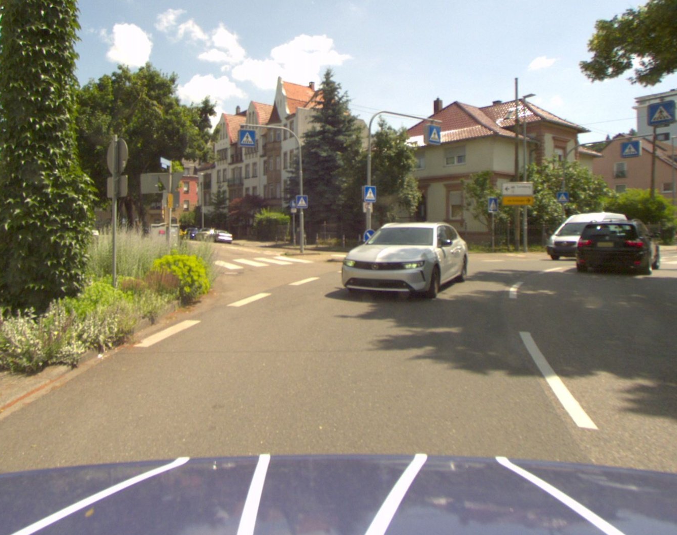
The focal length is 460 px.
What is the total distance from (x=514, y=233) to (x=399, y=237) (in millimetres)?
24191

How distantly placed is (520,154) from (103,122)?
27.0 m

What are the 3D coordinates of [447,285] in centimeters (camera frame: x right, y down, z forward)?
(251, 40, 1181)

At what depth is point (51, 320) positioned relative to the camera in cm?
525

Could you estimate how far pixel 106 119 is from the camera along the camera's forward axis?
2285 centimetres

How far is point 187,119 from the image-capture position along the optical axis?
82.3ft

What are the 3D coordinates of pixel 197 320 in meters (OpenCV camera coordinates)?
(-2.45, 0.90, 7.71)

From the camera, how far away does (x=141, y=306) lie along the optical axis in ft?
21.8

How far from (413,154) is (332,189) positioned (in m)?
6.70

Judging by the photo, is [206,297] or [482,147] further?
[482,147]

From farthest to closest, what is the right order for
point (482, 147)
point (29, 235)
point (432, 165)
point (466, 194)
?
point (432, 165) > point (482, 147) > point (466, 194) > point (29, 235)

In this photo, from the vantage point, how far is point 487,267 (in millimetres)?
17028

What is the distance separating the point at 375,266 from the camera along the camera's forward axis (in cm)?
937

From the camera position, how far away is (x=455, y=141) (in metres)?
33.2

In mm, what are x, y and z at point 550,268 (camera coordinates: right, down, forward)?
(6872, -48, 16849)

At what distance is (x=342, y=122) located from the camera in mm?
37221

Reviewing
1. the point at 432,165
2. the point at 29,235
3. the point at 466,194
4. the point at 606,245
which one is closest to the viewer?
the point at 29,235

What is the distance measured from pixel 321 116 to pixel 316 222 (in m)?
8.58

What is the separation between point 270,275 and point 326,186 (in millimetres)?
23630

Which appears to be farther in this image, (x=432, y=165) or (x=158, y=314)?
(x=432, y=165)

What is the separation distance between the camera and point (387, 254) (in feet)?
31.4

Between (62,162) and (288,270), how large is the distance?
10012 mm

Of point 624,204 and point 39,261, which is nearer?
point 39,261
